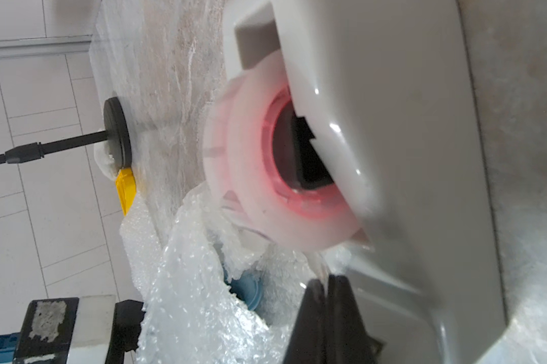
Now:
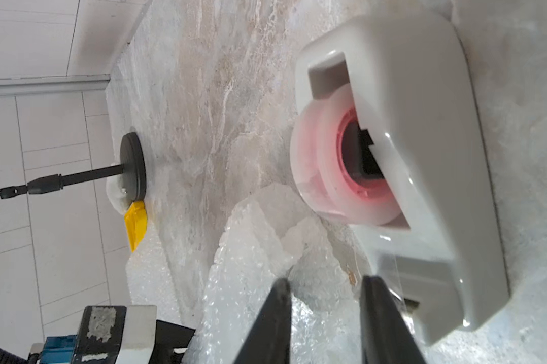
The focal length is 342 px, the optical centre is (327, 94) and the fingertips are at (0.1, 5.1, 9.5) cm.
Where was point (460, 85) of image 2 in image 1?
[449, 49]
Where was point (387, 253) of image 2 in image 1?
[350, 268]
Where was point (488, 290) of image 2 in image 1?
[475, 327]
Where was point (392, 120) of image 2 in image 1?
[338, 104]
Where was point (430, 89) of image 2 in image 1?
[401, 55]
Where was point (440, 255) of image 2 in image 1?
[413, 286]
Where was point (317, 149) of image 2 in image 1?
[229, 149]
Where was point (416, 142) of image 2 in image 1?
[376, 135]
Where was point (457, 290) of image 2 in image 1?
[436, 332]
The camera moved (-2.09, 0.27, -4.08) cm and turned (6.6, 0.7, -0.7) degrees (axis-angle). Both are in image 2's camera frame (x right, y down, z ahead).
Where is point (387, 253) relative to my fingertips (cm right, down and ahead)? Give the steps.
Same point in image 1: (350, 268)
Lens distortion: small
Corrected for the turn = (350, 268) rotated by (-6.6, -0.7, 0.7) degrees = (345, 321)
Shift in y = 321 - 253 = 68 px
Pixels from centre = 321 - 94 = 227 px
Depth = (focal length × move down - pixels from centre × move ahead) / shift = (342 × 0.27 - 227 × (-4.08)) / 68 = (92.34 - (-926.16)) / 68 = 1018.5 / 68 = 15.0 cm
Right of the camera ≈ 2.7 cm
Down from the camera ≈ 6.5 cm
Offset = (right, down, depth) - fingertips = (2.7, 6.5, 15.0) - (0.1, 5.1, 9.5) = (2.6, 1.4, 5.5) cm
Between the fingers? no
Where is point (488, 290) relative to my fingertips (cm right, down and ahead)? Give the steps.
Same point in image 1: (475, 327)
Lens distortion: small
Corrected for the turn = (475, 327) rotated by (-6.6, -0.7, 0.7) degrees = (480, 390)
Shift in y = 390 - 290 = 100 px
Pixels from centre = 390 - 94 = 296 px
Depth = (focal length × move down - pixels from centre × move ahead) / shift = (342 × 0.27 - 296 × (-4.08)) / 100 = (92.34 - (-1207.68)) / 100 = 1300.02 / 100 = 13.0 cm
Right of the camera ≈ 6.2 cm
Down from the camera ≈ 7.0 cm
Offset = (right, down, depth) - fingertips = (6.2, 7.0, 13.0) - (0.1, 5.1, 9.5) = (6.1, 1.9, 3.5) cm
Between the fingers? no
